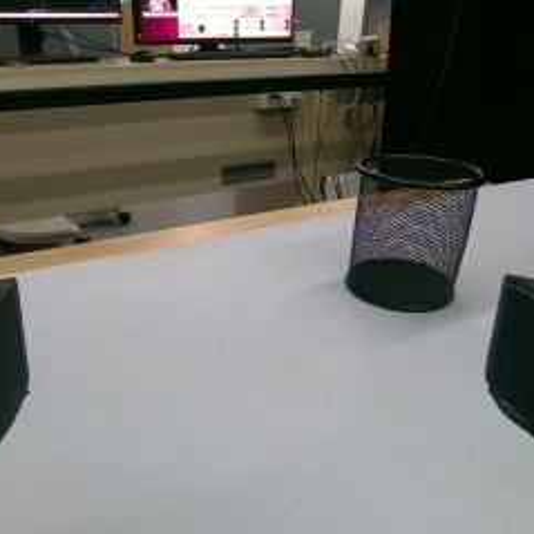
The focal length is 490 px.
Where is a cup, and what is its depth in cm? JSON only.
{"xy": [414, 233], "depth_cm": 33.3}
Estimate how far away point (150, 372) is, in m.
0.297
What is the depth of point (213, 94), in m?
1.197
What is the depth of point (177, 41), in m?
1.727
